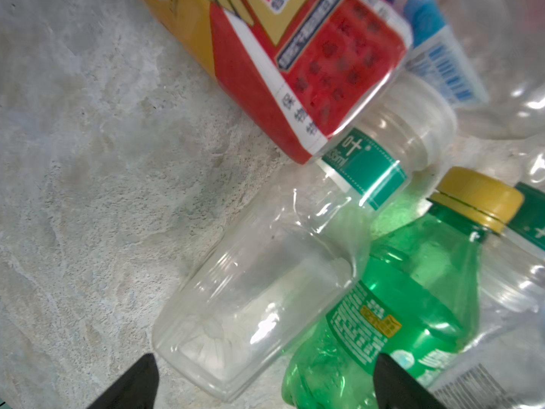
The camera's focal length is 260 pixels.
If the arm picks up objects in order from the left of the image to the right, which does it grab first, the yellow cap at <478, 196> or the green label at <359, 160>?
=> The green label
Using pixel coordinates with the origin at the top-left corner, does the yellow cap at <478, 196> have a smaller x value than the green label at <359, 160>?
=> No
For a person standing where the camera is and facing the same way, which hand, left or right, is nearer to the green bottle at <407, 313>?
=> Right
